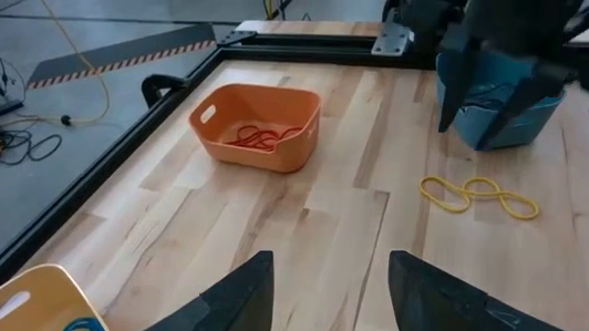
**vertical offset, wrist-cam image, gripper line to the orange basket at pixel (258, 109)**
Up: 0.3 inches.

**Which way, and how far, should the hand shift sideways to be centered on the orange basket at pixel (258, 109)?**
Left: 2.7 inches.

